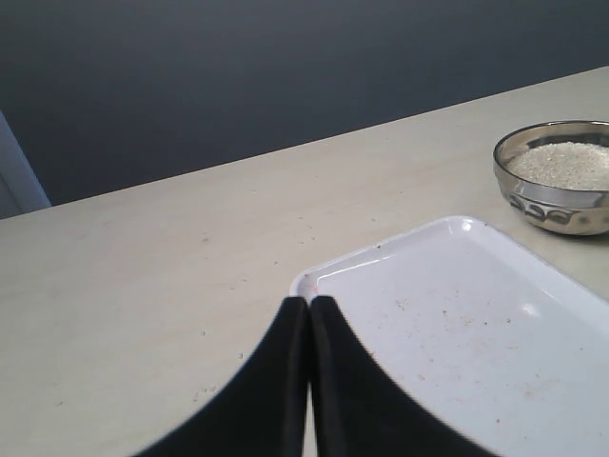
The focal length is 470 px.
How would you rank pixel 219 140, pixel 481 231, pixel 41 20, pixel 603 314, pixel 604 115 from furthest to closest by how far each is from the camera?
pixel 219 140
pixel 41 20
pixel 604 115
pixel 481 231
pixel 603 314

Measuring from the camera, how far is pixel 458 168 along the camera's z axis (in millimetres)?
578

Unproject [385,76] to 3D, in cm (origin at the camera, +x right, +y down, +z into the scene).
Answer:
(16.3, -25.6, 92.1)

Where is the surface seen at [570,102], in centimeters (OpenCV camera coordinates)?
(38.9, -15.3, 68.8)

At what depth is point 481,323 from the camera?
0.362 meters

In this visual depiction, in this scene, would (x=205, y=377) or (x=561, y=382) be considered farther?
(x=205, y=377)

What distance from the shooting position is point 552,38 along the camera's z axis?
0.952 m

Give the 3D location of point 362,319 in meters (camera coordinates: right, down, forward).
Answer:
(0.048, 0.091, 0.383)

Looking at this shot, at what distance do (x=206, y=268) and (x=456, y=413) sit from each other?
0.280m

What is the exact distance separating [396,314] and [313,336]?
302mm

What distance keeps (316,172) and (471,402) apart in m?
0.385

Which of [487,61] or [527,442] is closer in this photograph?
[527,442]

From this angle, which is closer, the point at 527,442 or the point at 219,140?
the point at 527,442

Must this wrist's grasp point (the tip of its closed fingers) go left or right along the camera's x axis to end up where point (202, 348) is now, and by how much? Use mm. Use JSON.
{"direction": "left", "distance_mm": 85}

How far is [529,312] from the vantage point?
1.189ft

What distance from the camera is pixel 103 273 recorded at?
0.516m

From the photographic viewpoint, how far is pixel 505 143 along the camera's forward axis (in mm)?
491

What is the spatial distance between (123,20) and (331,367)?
81.5 centimetres

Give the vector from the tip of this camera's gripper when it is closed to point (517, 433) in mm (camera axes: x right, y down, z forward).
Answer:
(126, 102, 162)

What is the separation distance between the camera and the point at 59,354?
418mm

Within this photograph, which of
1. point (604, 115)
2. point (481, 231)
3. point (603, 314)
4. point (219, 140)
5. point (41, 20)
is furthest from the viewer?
point (219, 140)

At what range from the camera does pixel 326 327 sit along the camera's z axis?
0.098m

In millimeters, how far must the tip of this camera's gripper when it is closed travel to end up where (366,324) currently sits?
271

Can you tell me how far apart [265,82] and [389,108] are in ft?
0.867

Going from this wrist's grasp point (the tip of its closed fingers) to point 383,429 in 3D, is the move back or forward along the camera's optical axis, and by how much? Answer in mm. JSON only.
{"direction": "back", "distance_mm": 56}

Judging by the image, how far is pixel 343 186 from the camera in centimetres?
58.8

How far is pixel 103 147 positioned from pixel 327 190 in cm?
49.6
